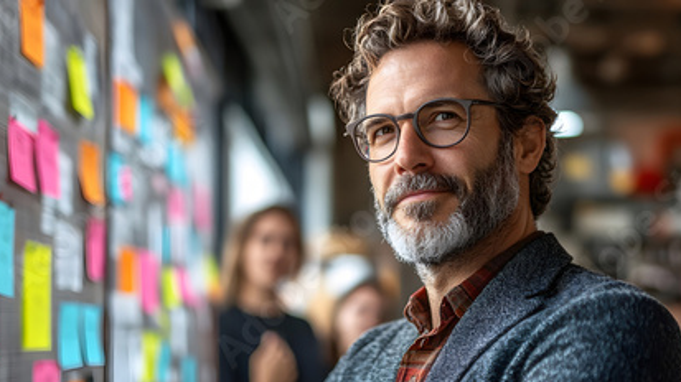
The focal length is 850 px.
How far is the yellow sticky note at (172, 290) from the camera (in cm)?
238.4
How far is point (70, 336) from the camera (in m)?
1.38
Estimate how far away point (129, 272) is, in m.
1.84
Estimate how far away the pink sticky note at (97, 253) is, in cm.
153.1
